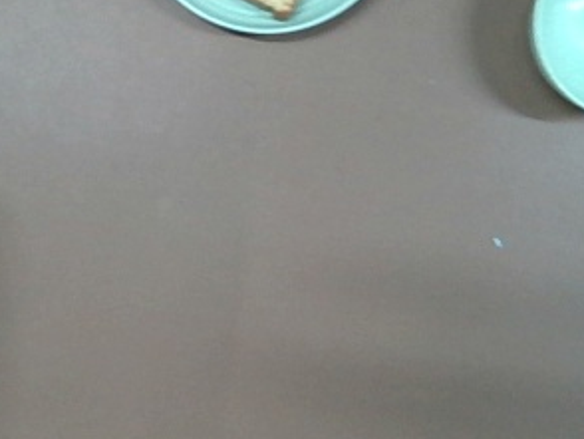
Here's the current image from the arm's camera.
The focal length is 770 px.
Say the depth of point (8, 300). I need it in cm. A rough figure will do.
=> 60
I'm wondering how far point (116, 177) is from point (348, 26). I need it in cm. A rough figure will do.
=> 21
Depth estimate for point (116, 177), please. I need it in cm. A rough figure will do.
=> 60
Judging from the image, how far is point (467, 112) from point (394, 215), in cm? A rough figure will do.
=> 10
Point (467, 112): more than 40 cm from the lens or not? Return a boolean.
=> True
